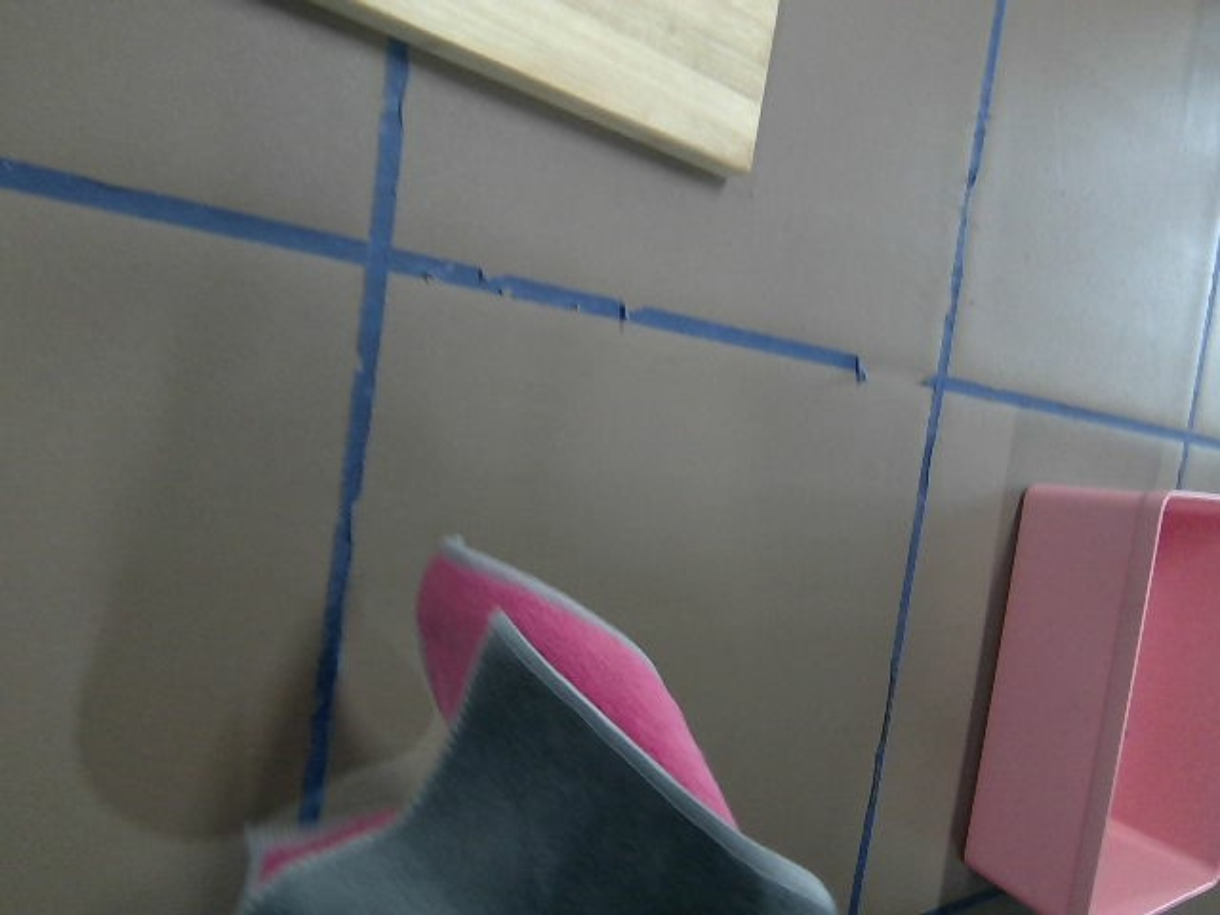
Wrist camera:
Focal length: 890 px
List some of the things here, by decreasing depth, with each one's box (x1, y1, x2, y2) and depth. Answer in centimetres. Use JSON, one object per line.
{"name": "pink plastic box", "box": [966, 486, 1220, 915], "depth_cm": 60.2}
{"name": "wooden board", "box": [315, 0, 778, 173], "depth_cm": 42.3}

